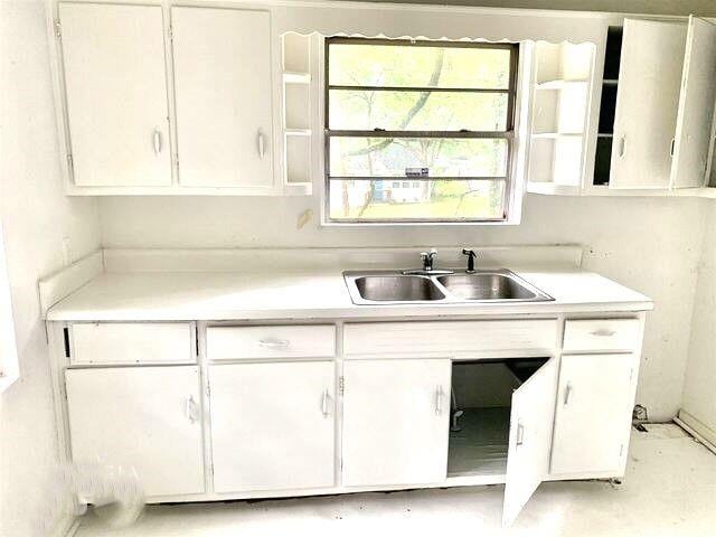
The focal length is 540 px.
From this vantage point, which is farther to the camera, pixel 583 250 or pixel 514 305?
pixel 583 250

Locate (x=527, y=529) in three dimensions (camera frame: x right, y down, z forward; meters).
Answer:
(0.68, 1.04, 2.16)

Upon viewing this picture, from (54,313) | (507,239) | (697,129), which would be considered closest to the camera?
(54,313)

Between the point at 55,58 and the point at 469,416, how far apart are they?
2467mm

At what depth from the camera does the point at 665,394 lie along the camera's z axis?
298 cm

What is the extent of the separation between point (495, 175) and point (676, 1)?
3.75 feet

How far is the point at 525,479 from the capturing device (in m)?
2.10

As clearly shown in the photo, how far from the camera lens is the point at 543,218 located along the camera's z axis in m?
2.75

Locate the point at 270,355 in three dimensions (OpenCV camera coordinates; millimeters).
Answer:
(-336, 332, 2064)

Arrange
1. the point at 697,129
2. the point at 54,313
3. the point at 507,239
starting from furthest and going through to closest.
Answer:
1. the point at 507,239
2. the point at 697,129
3. the point at 54,313

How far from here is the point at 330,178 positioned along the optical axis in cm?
264

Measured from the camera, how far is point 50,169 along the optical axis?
2066 mm

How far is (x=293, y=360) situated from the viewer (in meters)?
2.07

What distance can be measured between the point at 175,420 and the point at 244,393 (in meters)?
0.29

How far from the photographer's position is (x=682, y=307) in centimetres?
289

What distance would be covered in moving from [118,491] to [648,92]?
272cm

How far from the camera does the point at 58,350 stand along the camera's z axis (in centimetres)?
198

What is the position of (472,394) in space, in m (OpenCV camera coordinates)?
(0.62, 0.68, 2.91)

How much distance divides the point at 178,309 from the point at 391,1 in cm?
161

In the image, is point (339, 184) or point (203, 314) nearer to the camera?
point (203, 314)

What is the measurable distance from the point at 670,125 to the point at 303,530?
2.29 meters

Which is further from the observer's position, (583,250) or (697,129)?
(583,250)

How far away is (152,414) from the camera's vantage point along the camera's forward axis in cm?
206
